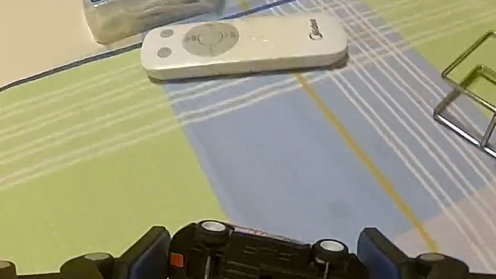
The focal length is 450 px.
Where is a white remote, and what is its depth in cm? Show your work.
Location: (268, 42)
Edges: (141, 53), (345, 37)
Span in the image = sqrt((345 - 141)^2 + (53 - 37)^2) = 205 px
True span: about 11.4 cm
Depth = focal length * true span / span in the image = 450 * 11.4 / 205 = 25.0 cm
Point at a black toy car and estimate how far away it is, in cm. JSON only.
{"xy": [227, 268], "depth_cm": 13.8}
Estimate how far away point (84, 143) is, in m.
0.215
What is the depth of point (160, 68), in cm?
23.7
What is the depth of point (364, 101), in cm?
23.2
